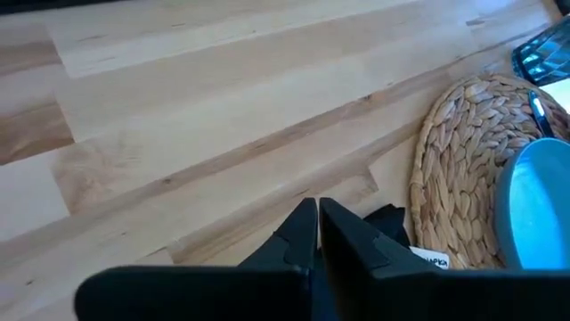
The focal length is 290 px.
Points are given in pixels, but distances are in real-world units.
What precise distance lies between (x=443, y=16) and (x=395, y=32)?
0.095 meters

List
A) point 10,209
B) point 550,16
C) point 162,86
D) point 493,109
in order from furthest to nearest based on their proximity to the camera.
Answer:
1. point 550,16
2. point 493,109
3. point 162,86
4. point 10,209

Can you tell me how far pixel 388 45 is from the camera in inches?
12.25

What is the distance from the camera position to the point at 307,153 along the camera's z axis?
0.243 metres

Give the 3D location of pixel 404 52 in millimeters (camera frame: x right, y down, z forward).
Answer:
(130, -123, 318)

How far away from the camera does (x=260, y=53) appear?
0.813 feet

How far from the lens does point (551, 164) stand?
32.7cm

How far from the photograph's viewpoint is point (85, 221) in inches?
6.87

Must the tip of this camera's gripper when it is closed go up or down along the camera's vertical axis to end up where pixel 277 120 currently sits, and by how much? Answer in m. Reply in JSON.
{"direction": "up", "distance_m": 0.054}

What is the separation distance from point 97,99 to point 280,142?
0.132m

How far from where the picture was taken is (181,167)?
0.203 metres

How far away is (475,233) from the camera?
0.921 feet

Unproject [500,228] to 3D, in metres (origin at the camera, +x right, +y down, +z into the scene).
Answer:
(0.201, 0.062, 0.271)

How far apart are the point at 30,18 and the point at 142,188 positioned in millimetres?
134

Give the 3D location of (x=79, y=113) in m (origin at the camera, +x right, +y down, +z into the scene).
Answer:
(-0.136, -0.032, 0.187)

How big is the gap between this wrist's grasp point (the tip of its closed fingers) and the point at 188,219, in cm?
11.8

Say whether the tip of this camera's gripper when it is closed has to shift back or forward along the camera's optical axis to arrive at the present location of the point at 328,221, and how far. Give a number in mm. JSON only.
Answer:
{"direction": "back", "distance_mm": 24}

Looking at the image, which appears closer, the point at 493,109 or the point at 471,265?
the point at 471,265

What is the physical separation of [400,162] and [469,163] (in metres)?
0.086

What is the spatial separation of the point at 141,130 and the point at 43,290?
0.352 ft

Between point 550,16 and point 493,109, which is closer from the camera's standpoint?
point 493,109

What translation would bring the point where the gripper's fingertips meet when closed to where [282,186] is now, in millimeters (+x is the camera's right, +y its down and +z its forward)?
(-14, -1, 118)

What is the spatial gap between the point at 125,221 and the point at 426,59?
339 mm

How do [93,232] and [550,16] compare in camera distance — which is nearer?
[93,232]

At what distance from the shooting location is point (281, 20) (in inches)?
10.41

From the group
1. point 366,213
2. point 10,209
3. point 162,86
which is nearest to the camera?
point 10,209

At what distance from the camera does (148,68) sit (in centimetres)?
21.0
